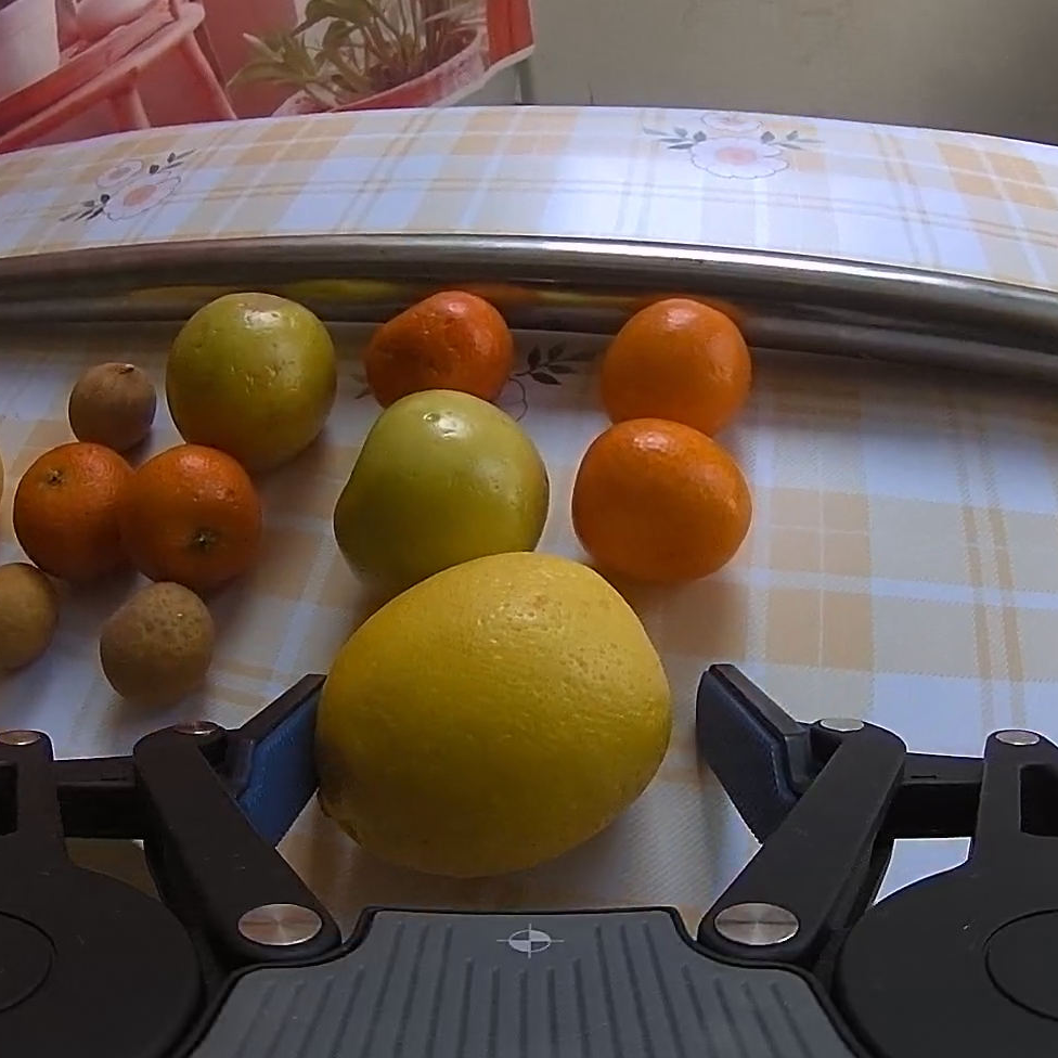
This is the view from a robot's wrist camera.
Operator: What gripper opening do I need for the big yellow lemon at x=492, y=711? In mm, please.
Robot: 62 millimetres
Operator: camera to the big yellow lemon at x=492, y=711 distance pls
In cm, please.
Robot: 11.9 centimetres
